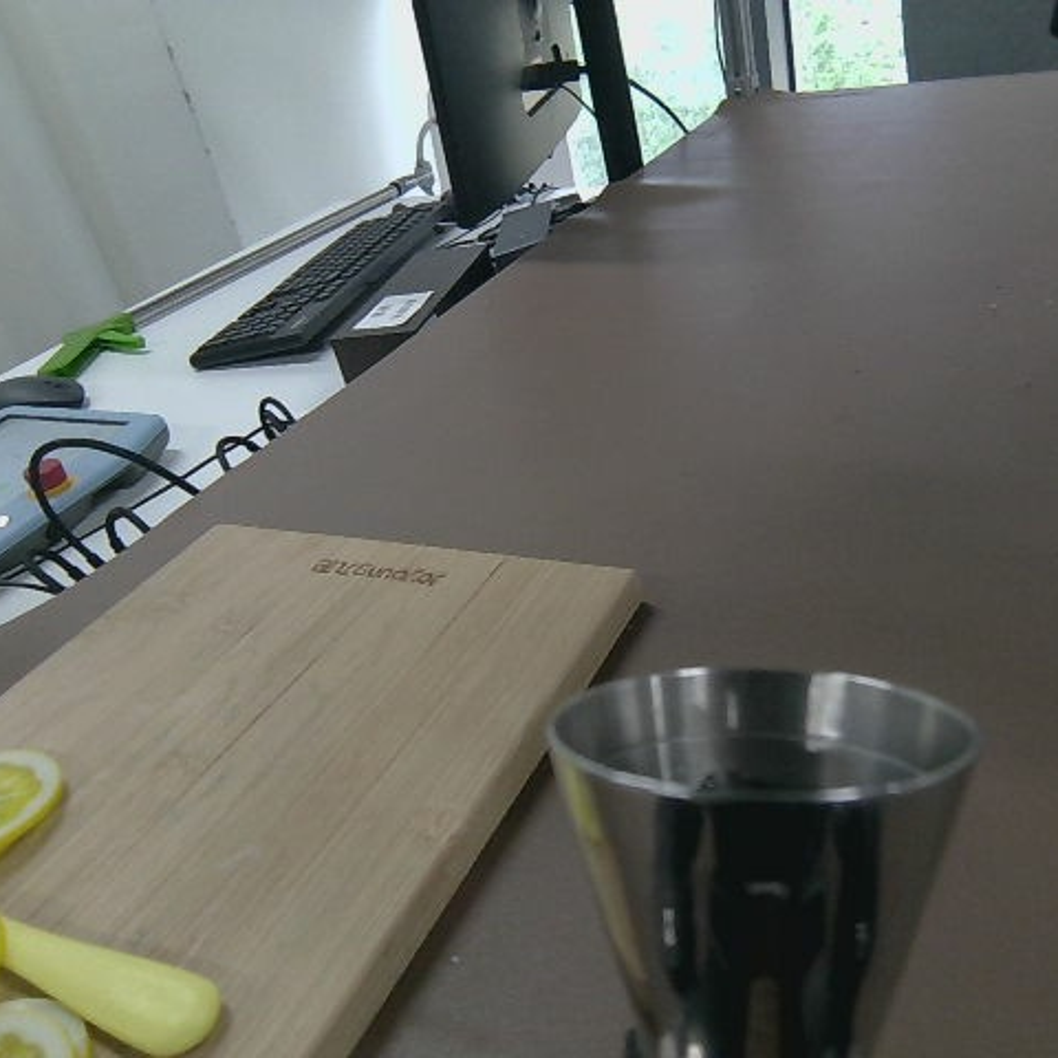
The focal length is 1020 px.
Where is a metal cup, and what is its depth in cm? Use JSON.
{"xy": [761, 814], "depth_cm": 9.5}
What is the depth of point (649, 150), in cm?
112.0
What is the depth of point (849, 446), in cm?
52.4
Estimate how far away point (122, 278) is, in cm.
235.7
